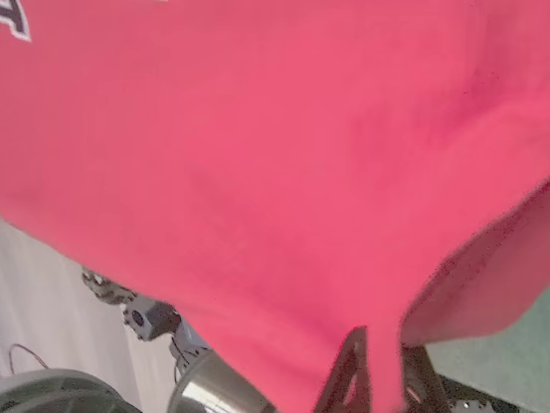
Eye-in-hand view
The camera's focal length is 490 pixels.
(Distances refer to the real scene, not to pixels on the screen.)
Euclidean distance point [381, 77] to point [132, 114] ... 10.9 cm
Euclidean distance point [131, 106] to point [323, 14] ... 9.4 cm
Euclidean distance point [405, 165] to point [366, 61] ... 2.8 cm
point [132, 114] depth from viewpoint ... 20.8 cm
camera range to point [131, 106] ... 20.7 cm
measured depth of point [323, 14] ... 14.1 cm
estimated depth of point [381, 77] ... 13.3 cm
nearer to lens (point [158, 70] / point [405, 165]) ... point [405, 165]
